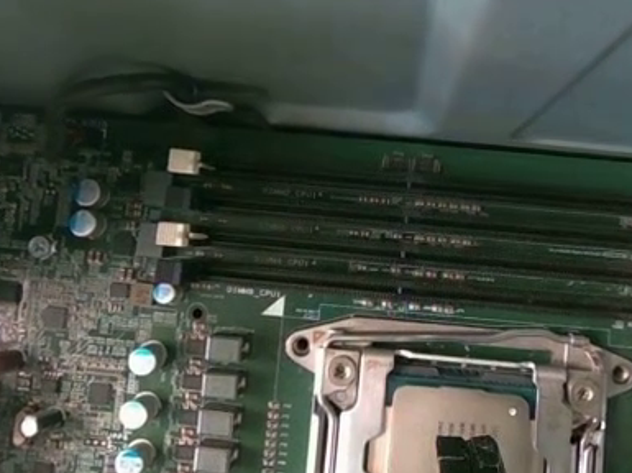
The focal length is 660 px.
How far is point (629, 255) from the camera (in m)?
0.191
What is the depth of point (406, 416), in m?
0.182
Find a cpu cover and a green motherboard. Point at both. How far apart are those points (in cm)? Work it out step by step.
Cpu cover: pixel (455, 350), depth ≈ 18.9 cm
Green motherboard: pixel (59, 316), depth ≈ 19.4 cm
Offset in the image plane ≈ 11.8 cm
Depth offset = 19.4 − 18.9 = 0.5 cm
Total distance = √(offset in the image plane² + depth offset²) = √(11.8² + 0.5²) = 11.8 cm
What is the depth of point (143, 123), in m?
0.199
